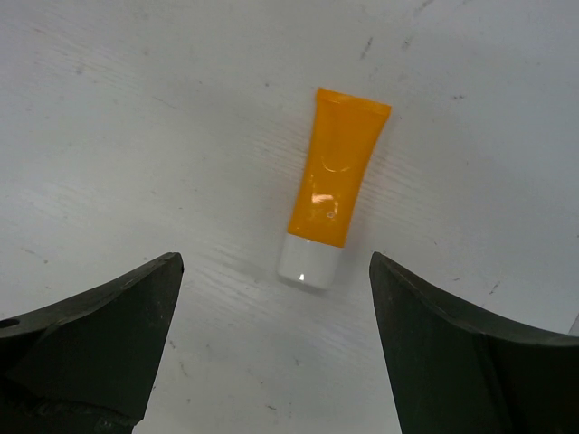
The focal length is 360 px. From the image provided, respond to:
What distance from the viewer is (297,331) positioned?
233mm

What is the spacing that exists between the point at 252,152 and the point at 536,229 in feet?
0.599

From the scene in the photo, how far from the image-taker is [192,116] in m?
0.228

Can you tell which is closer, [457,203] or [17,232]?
[457,203]

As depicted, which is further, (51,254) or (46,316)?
(51,254)

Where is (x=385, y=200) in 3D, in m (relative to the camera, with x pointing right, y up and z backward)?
(0.060, 0.014, -0.222)

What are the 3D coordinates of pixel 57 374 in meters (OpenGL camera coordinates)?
(-0.047, -0.031, -0.071)

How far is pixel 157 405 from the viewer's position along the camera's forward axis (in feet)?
0.807

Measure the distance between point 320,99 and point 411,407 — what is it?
0.172 meters

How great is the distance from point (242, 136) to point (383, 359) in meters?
0.171

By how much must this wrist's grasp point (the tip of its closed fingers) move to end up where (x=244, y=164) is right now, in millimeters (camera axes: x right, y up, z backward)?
(-23, 54, -79)

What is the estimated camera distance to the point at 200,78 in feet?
0.742

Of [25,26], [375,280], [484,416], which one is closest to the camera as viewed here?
[484,416]

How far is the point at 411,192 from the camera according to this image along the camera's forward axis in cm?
22.1

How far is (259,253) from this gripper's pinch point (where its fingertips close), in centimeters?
8.3

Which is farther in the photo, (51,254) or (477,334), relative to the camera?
(51,254)

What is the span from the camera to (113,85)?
9.10 inches

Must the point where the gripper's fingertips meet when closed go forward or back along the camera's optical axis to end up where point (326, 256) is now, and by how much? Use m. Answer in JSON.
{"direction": "forward", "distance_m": 0.064}

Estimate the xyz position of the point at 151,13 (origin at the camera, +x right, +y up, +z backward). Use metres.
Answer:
(-0.089, 0.135, -0.225)

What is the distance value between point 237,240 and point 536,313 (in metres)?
0.194

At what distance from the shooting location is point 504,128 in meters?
0.213

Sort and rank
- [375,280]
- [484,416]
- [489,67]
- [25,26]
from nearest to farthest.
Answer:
[484,416], [375,280], [489,67], [25,26]

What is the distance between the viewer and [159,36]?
0.226 metres

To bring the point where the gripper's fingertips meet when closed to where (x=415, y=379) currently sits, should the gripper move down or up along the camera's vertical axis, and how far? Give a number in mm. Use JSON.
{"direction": "down", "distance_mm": 27}

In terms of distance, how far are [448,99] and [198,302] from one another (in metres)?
0.205

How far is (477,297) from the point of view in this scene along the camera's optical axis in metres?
0.222
